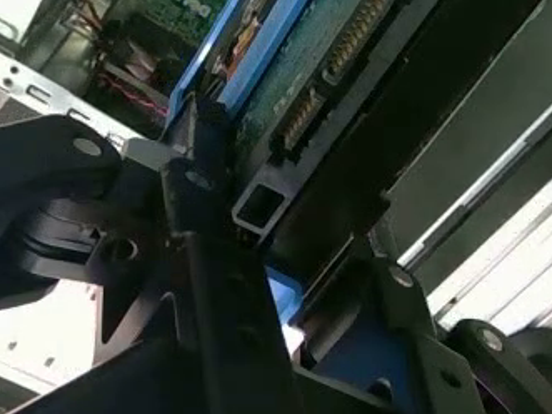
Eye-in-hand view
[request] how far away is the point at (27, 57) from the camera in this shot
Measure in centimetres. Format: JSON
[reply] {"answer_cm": 32.4}
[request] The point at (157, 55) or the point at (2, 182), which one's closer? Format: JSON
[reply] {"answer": "point at (2, 182)"}
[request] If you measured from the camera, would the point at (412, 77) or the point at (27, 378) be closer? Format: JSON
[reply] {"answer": "point at (412, 77)"}
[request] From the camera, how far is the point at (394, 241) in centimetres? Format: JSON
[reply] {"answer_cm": 40.0}
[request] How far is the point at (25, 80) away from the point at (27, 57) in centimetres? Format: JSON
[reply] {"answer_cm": 2.1}
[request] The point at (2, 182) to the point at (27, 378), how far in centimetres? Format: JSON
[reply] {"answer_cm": 63.1}
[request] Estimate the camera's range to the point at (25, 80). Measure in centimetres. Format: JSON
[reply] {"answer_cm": 31.0}
